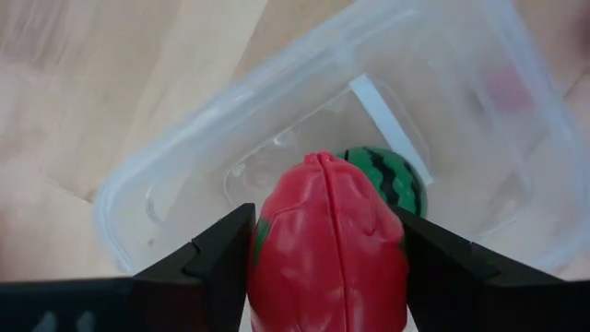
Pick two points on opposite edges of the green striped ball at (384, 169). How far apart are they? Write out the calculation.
Real size: about 4.6 cm
Opposite edges: (361, 146), (426, 210)
Apparent size = sqrt((426 - 361)^2 + (210 - 146)^2) = 91 px
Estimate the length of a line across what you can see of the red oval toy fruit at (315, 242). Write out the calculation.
Real size: about 4.2 cm
Opposite edges: (253, 242), (401, 242)
Apparent size = 401 - 253 = 148 px
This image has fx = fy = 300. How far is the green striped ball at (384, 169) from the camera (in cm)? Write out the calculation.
Depth = focal length * real size / apparent size = 300 * 4.6 / 91 = 15.2 cm
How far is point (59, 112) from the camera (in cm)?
19.2
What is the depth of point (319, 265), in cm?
7.5
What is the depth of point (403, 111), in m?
0.186
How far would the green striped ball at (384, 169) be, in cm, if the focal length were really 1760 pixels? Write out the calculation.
Depth = focal length * real size / apparent size = 1760 * 4.6 / 91 = 89.0 cm
